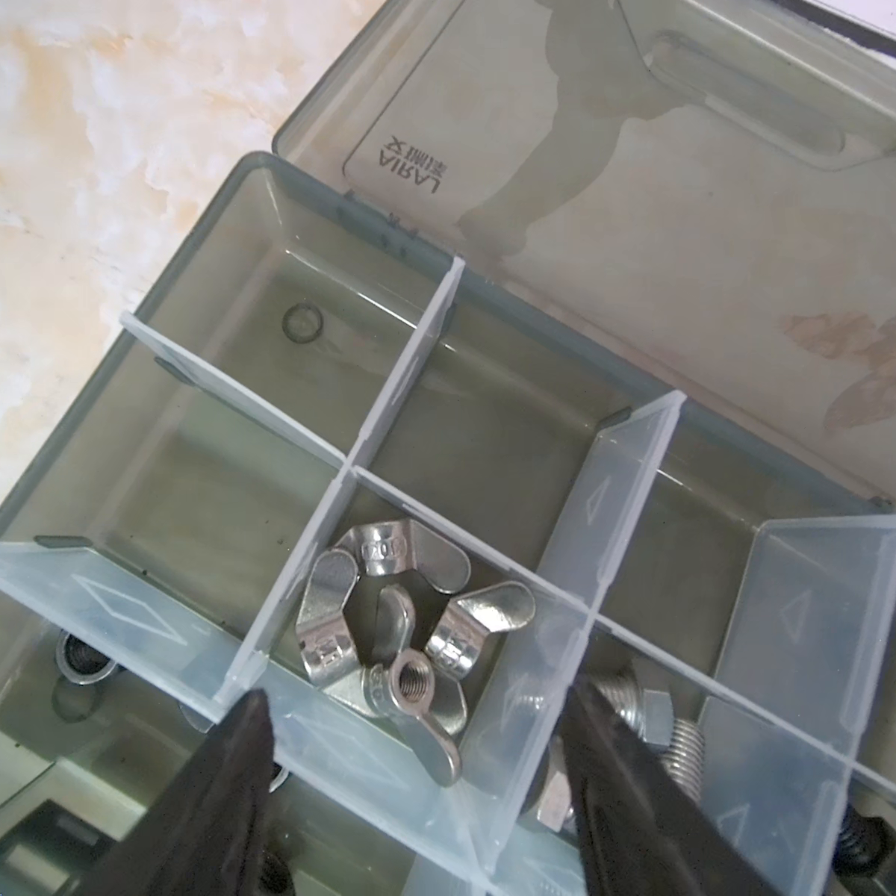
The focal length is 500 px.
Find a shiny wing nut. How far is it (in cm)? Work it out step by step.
Position in the image: (394, 546)
Edges: (344, 535), (471, 566)
Size in the image = sqrt((471 - 344)^2 + (566 - 535)^2) = 131 px
Actual size ≈ 4.7 cm
Depth = focal length * actual size / size in the image = 500 * 4.7 / 131 = 17.9 cm
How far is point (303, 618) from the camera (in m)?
0.166
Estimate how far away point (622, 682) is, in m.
0.165
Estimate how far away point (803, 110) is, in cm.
23.2
